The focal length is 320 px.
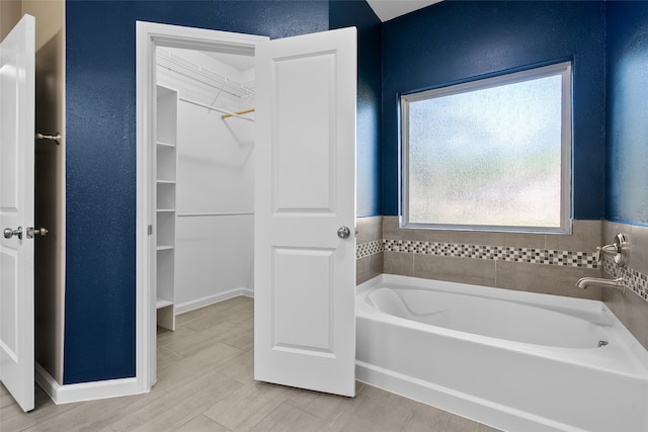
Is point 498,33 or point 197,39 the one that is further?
point 498,33

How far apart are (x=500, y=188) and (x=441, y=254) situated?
65cm

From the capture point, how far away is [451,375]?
168 centimetres

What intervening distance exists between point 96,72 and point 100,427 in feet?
5.95

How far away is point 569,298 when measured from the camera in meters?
2.07

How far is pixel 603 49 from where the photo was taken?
6.48ft

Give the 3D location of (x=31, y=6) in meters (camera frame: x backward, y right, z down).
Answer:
(-1.98, -1.80, -1.29)

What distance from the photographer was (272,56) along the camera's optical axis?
1855 millimetres

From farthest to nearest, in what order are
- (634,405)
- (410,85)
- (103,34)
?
(410,85) > (103,34) > (634,405)

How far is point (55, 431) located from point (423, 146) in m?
2.89

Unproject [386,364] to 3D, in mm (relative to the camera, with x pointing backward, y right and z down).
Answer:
(-1889, 366, 875)

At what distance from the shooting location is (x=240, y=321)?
2.99 metres

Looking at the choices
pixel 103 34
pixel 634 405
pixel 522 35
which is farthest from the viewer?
pixel 522 35

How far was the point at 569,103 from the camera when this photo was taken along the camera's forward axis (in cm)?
210

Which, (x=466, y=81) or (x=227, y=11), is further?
(x=466, y=81)

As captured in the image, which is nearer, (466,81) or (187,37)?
(187,37)

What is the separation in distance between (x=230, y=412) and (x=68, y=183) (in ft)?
4.85

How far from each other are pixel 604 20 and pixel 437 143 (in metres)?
1.19

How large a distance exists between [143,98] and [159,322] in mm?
1913

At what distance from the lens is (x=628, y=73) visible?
5.36 feet

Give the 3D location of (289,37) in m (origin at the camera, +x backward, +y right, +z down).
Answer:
(-1.85, -0.20, -1.03)

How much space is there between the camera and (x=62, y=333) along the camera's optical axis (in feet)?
5.70

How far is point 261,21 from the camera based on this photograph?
1.97 m
